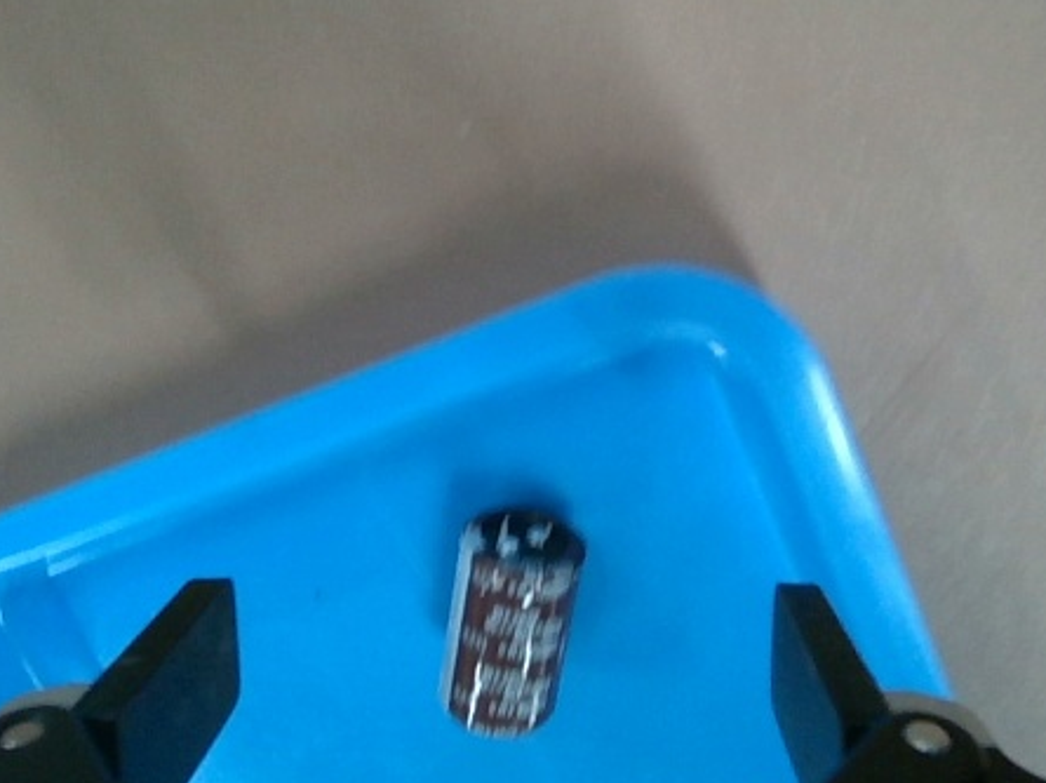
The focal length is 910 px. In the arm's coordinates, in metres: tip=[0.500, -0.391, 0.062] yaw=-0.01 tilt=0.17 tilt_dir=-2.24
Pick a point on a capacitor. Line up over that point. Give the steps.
Capacitor: at (515, 624)
Spot straight below the gripper: (546, 482)
Offset right in the image: about -0.004 m
Offset up in the image: about -0.022 m
Image right, in the arm's axes = (cos(yaw), sin(yaw)) = (cos(-0.01), sin(-0.01)) = (1.000, -0.010)
Image up, in the arm's axes = (-sin(yaw), cos(yaw)) = (0.010, 1.000)
Move = offset right * image right + offset up * image up = -0.004 * (1.000, -0.010) + (-0.022) * (0.010, 1.000) = (-0.004, -0.022) m
Goal = tip + move = (0.500, -0.391) + (-0.004, -0.022) = (0.496, -0.413) m
Length of the move = sqrt((-0.004)^2 + (-0.022)^2) = 0.022 m
Lined up to begin with (within 0.02 m)? 0.022 >= 0.02, so no
